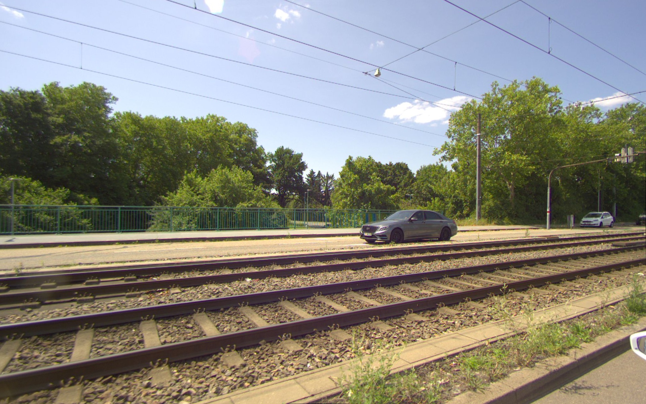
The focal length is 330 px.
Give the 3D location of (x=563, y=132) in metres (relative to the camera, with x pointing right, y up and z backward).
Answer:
(27.58, 8.07, -38.40)

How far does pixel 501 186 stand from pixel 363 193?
18400 mm

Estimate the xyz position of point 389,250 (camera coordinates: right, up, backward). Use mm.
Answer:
(2117, -1459, -10961)

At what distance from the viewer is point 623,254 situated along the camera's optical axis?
11.3m

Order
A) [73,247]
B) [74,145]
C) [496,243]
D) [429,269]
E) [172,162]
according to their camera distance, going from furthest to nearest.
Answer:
[172,162], [74,145], [496,243], [73,247], [429,269]

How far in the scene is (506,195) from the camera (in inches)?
1483

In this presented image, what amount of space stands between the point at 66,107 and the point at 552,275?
174 feet

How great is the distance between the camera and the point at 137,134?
213 feet

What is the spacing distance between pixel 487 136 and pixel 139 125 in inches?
2057

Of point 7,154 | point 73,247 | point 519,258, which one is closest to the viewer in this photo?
point 519,258

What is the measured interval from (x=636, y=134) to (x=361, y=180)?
53230 millimetres

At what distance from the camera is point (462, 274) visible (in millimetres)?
7481

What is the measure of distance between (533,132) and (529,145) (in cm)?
296

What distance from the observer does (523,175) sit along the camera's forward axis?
37586 mm

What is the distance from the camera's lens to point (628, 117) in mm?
54933

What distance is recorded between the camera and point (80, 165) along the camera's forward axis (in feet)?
132

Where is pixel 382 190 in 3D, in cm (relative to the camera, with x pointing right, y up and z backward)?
(507, 117, -2935)

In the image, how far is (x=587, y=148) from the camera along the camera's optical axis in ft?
136

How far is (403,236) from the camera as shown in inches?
576

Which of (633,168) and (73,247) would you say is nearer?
(73,247)

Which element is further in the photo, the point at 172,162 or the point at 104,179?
the point at 172,162

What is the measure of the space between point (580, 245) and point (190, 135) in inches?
2488

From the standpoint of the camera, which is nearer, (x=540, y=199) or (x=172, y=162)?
(x=540, y=199)
